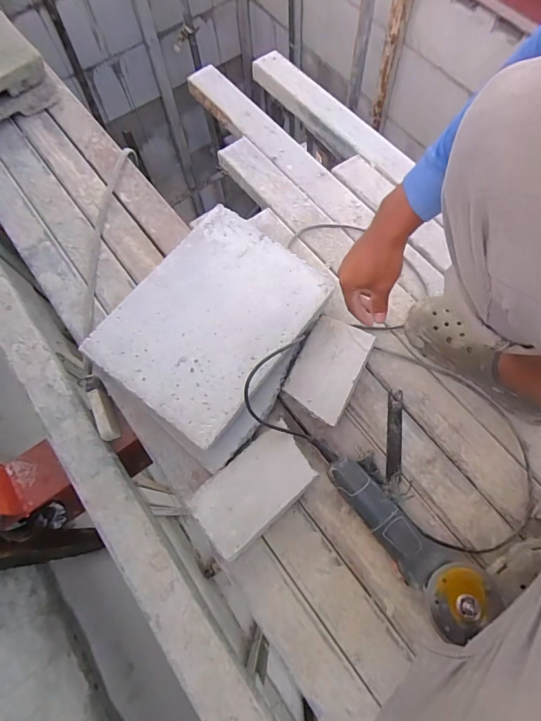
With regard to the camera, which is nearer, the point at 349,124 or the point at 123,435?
the point at 123,435

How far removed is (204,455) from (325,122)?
0.835m

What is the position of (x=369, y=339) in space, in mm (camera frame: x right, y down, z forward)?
(171, -36, 694)

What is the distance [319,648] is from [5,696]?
44.6cm

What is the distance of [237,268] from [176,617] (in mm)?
557

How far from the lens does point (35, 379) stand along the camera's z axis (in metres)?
0.749

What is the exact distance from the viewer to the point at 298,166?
2.964 feet

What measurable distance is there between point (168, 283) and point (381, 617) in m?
0.611

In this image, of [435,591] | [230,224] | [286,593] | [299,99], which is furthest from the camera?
[299,99]

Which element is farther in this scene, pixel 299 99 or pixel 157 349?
pixel 299 99

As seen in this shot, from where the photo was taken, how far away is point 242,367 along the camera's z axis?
637 mm

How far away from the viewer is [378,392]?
0.714 metres

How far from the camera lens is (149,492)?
67.46 inches

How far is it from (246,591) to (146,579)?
6.08 inches

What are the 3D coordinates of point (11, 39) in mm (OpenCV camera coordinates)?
(-657, -815, 1023)

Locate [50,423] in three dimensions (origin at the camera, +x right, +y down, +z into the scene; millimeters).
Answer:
(-392, 113, 720)

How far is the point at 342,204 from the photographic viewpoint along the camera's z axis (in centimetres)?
85.9

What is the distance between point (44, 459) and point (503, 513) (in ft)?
2.653

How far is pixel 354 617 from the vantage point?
1.933ft

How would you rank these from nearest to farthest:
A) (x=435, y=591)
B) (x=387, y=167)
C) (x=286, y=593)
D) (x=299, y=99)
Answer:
(x=435, y=591), (x=286, y=593), (x=387, y=167), (x=299, y=99)

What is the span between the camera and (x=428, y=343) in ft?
2.303

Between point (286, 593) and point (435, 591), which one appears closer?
point (435, 591)

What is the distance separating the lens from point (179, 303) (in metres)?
0.665
